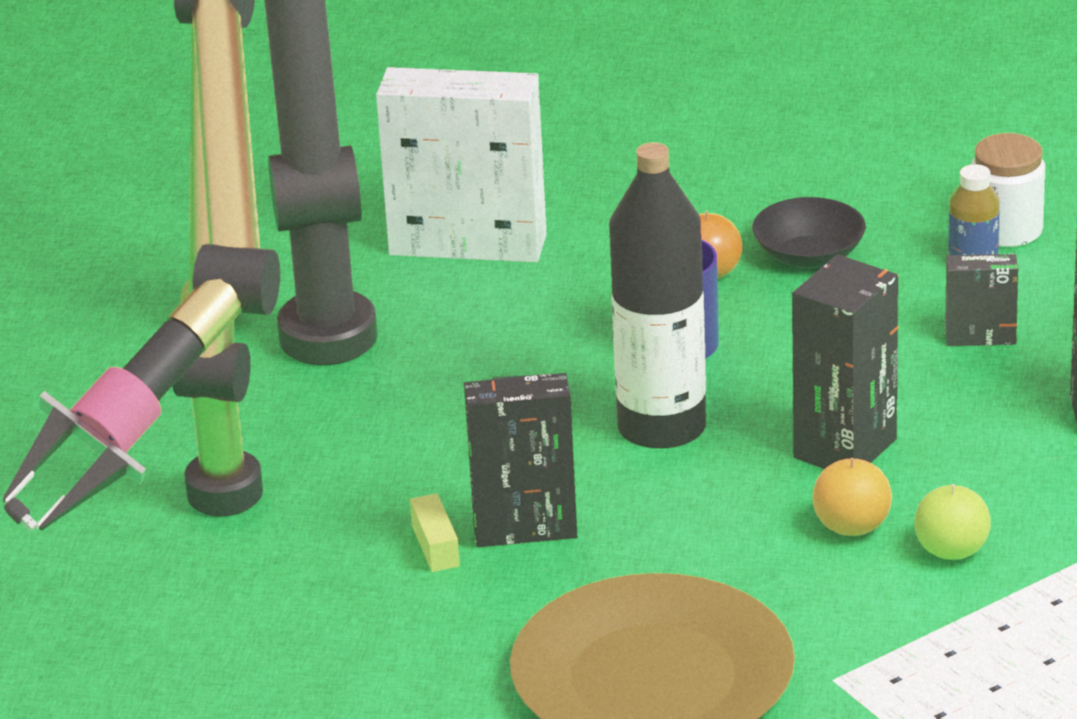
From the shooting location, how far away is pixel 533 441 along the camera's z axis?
346.7 centimetres

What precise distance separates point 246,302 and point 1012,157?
104.1cm

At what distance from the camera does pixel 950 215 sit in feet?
12.69

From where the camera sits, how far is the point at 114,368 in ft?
10.23

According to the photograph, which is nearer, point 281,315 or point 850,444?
point 850,444

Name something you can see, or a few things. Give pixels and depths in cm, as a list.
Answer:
- box [981,300]: 374.5 cm
- plate [652,652]: 337.7 cm

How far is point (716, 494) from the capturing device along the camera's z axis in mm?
3583

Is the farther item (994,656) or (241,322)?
(241,322)

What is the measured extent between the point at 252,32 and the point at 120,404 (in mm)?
1373

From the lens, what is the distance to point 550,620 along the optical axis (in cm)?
340.0

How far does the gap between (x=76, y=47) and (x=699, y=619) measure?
1.34 m

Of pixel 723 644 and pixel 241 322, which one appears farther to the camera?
pixel 241 322

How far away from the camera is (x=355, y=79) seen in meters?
4.30

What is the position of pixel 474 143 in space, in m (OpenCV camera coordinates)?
(-0.067, -0.224, 3.878)

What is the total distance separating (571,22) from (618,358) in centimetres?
86.3

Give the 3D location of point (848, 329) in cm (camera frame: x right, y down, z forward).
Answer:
(29.0, -2.8, 350.0)

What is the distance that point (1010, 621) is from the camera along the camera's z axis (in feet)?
11.14

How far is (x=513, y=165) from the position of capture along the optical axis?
12.746 feet
